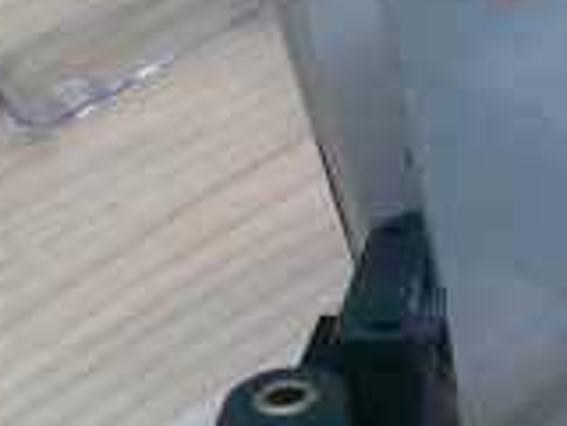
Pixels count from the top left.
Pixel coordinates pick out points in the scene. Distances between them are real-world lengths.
### distance point <79, 285> and point <278, 214>
Around 4.6 cm

### What's the distance between point <455, 168> and point <466, 299>?
Around 1.7 cm

### Does the camera see point <122, 388> from a shorter distance than point <561, 207>?
No

### Distance of point <235, 282> from the lens?
Around 17.6 cm

### Camera-to-point <466, 299> range?
Around 8.0 cm

### Can you tell how far point <79, 285> is from the camera?
Around 18.7 cm

### Depth reading at point <278, 214>?
Around 18.7 cm

